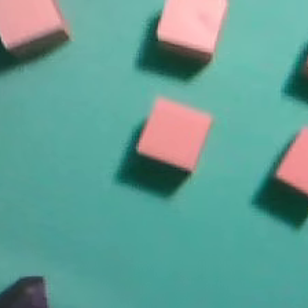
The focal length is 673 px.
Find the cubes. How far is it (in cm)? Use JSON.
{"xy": [190, 21], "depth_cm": 34.5}
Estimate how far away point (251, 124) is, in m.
0.369
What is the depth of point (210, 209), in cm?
36.1
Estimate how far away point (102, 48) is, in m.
0.368
